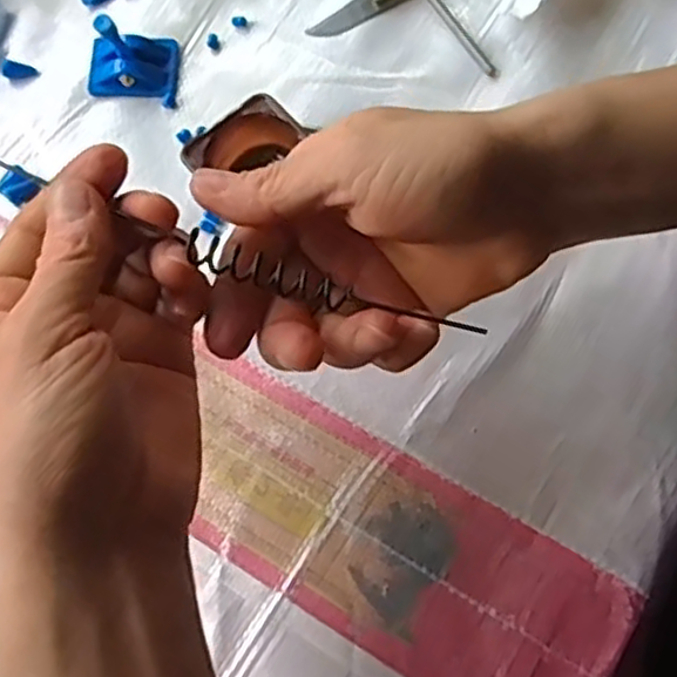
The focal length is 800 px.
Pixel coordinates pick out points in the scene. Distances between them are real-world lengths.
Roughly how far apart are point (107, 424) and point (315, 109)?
0.229 m

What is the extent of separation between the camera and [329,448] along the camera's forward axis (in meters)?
0.360

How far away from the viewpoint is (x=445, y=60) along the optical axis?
0.413 metres

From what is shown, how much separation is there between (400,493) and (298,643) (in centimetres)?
7.0

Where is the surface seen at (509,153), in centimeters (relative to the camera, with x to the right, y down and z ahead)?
(5.7, -6.1, 25.7)

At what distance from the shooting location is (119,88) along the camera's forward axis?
423 mm

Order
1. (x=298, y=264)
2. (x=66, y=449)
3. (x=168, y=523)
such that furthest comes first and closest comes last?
(x=298, y=264)
(x=168, y=523)
(x=66, y=449)

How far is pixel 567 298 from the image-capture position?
1.204ft

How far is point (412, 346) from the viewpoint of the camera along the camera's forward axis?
278mm

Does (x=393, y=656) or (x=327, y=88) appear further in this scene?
(x=327, y=88)

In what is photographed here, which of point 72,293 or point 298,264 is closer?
point 72,293

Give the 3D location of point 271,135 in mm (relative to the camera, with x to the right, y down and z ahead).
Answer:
(-34, -104, 408)

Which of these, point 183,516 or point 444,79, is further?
point 444,79

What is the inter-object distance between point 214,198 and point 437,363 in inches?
5.53

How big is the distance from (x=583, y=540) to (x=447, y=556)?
57 millimetres

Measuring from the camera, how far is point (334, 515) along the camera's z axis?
0.349 m

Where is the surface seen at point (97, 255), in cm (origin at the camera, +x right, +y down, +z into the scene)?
(-7.5, -2.7, 26.2)

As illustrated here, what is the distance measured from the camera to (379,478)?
1.155 ft

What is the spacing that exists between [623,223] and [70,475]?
20.7 centimetres

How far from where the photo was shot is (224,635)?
342mm

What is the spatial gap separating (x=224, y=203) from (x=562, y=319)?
174 mm

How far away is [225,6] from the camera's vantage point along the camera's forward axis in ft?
1.433

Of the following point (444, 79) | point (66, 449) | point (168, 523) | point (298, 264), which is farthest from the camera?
point (444, 79)
